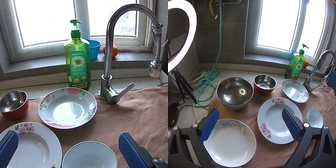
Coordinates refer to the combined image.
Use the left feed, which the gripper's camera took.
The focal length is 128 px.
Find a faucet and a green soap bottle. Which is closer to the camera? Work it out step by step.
Faucet: pixel (108, 65), depth ≈ 36.2 cm
Green soap bottle: pixel (77, 57), depth ≈ 40.5 cm
Compare the depths: 36.2 < 40.5
Closer: faucet
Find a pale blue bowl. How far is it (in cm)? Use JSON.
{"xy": [89, 166], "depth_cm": 24.8}
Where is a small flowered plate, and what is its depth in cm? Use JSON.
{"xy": [68, 108], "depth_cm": 40.5}
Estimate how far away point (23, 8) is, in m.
0.467
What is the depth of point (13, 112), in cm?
34.7
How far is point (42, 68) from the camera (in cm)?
53.5
